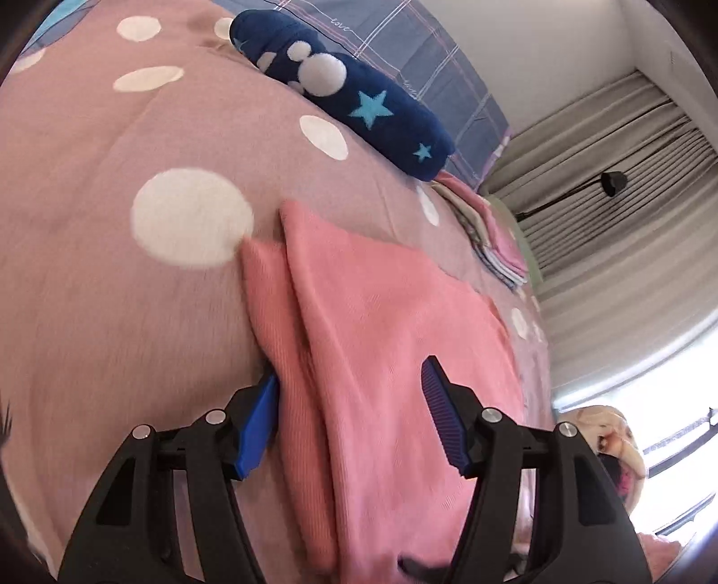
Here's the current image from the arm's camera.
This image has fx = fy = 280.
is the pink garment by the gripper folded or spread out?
folded
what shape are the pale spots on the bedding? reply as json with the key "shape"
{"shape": "round"}
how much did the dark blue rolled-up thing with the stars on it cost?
i can't tell its price from a photo.
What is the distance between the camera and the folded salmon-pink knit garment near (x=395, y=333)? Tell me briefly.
171 millimeters from the camera.
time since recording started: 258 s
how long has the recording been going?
258 s
